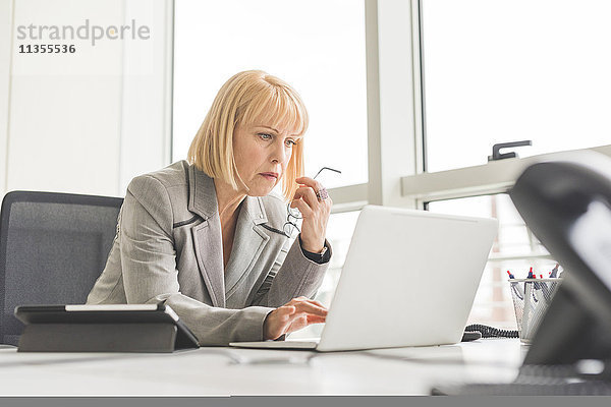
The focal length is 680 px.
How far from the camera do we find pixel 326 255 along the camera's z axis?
1.54 meters

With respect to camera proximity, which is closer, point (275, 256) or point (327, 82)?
point (275, 256)

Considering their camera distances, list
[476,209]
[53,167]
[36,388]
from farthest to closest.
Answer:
[53,167] > [476,209] > [36,388]

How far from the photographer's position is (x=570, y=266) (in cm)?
37

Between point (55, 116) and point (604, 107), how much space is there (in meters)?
2.44

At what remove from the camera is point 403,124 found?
2.24 m

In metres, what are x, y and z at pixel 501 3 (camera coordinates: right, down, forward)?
(0.60, -0.61, 2.08)

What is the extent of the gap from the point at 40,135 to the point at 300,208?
2.09m

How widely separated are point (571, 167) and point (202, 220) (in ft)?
3.69

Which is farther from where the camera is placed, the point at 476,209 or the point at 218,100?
the point at 476,209

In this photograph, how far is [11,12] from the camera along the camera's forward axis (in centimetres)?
324

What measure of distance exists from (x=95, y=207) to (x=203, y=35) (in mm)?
1680

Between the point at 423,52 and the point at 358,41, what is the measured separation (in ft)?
0.91

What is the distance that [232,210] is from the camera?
64.4 inches

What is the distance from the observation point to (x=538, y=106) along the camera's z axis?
6.41 ft

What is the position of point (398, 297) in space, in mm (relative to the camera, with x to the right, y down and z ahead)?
(134, 135, 978)

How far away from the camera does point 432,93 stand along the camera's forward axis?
228 cm

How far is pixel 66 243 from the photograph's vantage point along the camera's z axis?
1809 millimetres

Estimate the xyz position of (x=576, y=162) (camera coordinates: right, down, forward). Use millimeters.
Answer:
(153, -23, 385)

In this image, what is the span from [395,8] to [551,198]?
2.01m

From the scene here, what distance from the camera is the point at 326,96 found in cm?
260

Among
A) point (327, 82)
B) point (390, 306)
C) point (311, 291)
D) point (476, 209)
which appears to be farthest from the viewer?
point (327, 82)
